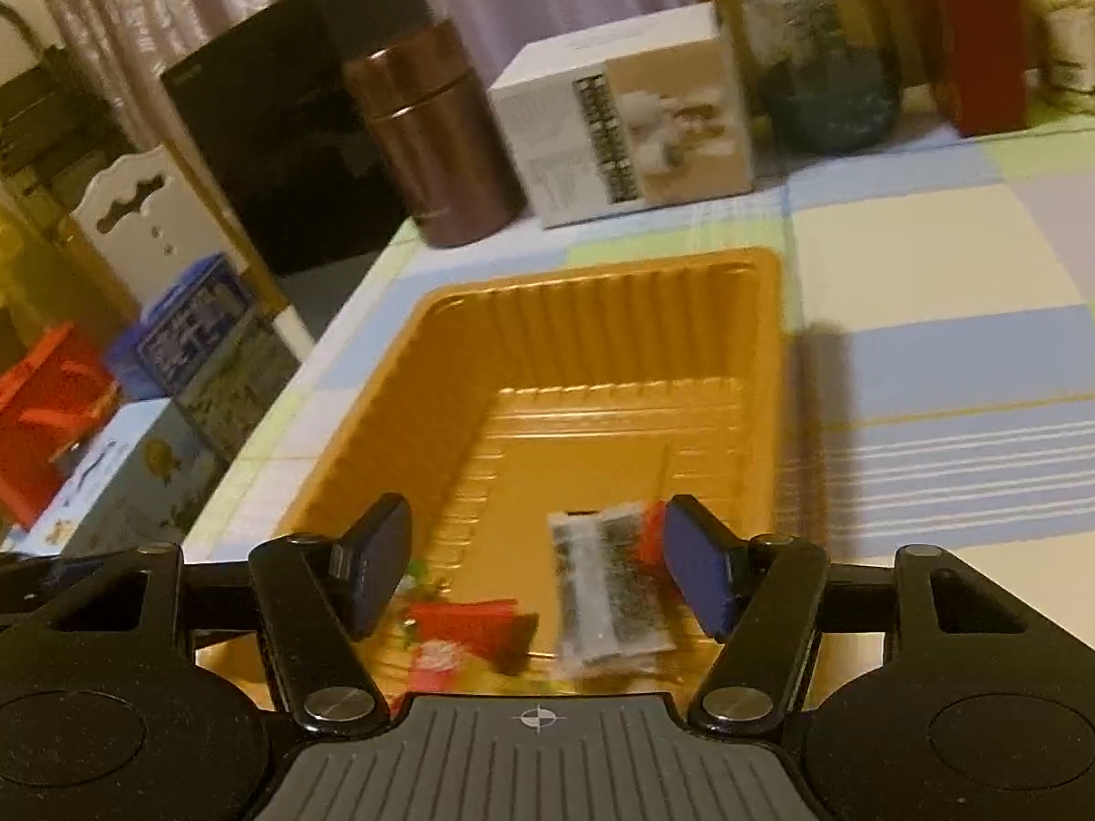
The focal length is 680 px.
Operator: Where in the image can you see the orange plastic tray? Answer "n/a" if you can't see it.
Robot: [766, 354]
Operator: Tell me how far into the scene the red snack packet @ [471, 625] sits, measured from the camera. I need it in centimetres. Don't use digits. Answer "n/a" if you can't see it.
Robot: Twenty-six centimetres.
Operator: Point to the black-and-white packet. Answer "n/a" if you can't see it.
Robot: [606, 589]
